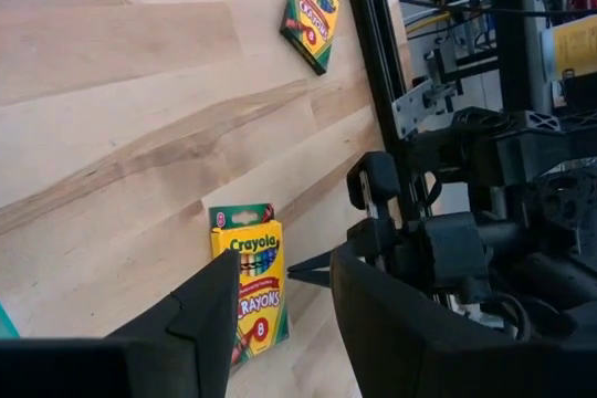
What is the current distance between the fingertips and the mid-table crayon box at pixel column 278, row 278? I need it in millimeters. 189 millimeters
